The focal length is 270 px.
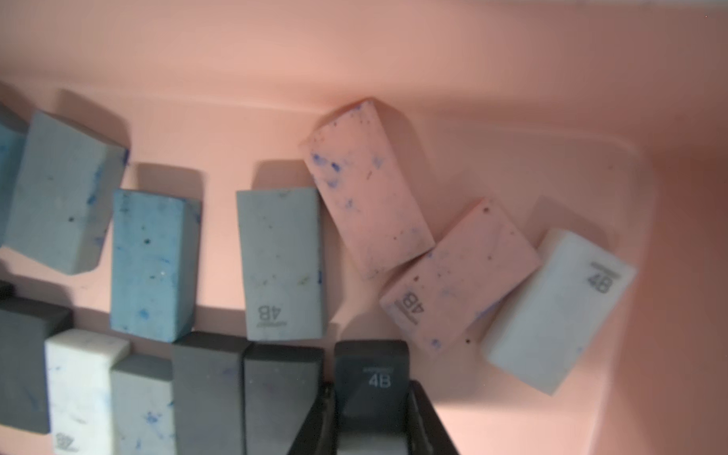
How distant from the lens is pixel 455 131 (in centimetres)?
8.5

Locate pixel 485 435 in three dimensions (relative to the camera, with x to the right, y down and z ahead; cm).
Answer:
(4.5, 7.2, 9.6)

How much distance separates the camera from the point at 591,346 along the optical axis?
0.294 feet

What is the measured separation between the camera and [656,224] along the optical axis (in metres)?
0.082

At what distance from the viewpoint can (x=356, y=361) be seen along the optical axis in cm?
8.1

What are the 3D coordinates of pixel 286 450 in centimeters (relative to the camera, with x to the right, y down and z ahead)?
(-2.7, 7.1, 8.9)

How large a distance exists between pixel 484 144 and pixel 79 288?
0.156 meters

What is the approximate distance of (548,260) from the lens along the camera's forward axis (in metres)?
0.078

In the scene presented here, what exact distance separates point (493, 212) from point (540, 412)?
0.237 ft

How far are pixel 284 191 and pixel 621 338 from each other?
0.119m

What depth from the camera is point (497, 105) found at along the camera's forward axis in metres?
0.079

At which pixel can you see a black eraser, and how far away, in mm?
(372,372), 81 mm

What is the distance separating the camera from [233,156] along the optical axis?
0.090 m

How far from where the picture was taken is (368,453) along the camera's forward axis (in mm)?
82

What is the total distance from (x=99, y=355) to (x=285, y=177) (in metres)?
0.089
